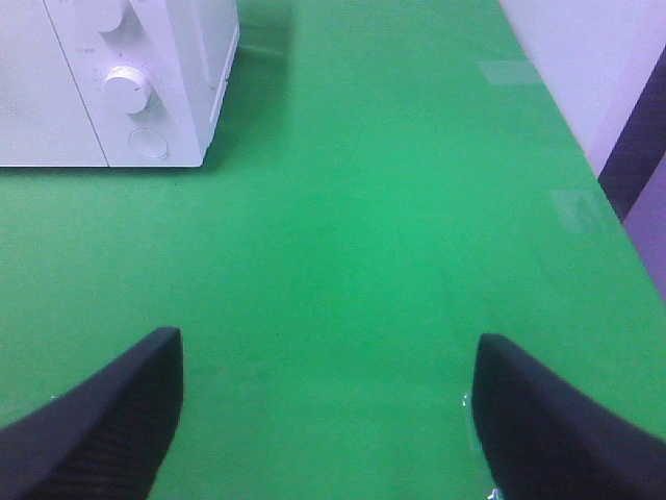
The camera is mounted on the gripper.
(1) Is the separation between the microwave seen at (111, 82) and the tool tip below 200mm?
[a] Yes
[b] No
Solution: [b]
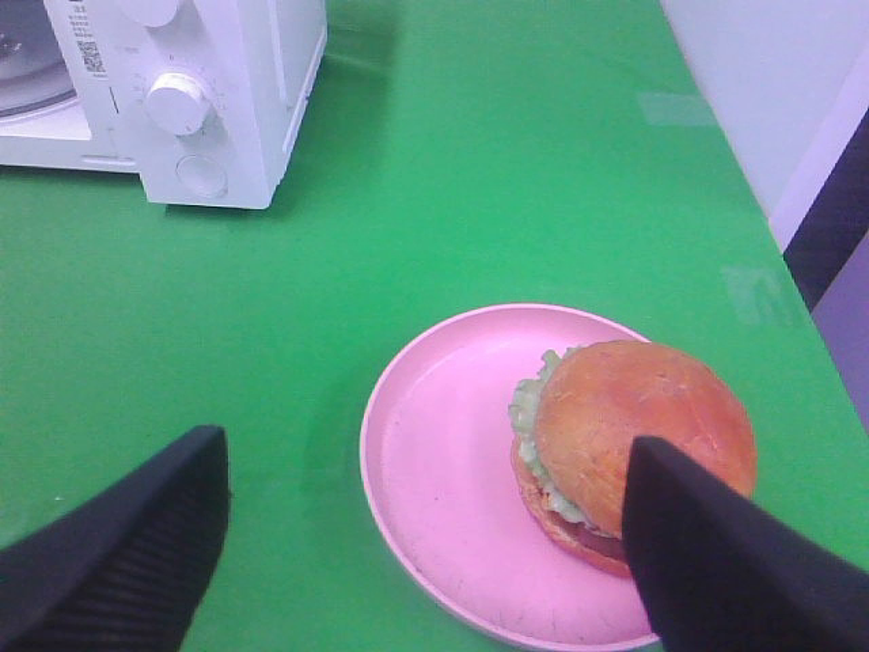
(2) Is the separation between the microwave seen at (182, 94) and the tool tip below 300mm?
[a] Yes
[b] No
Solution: [b]
